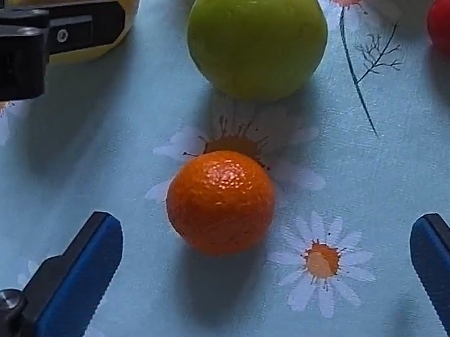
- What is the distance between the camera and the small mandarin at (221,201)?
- Close to 0.115 meters.
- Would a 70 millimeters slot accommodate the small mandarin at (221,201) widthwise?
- Yes
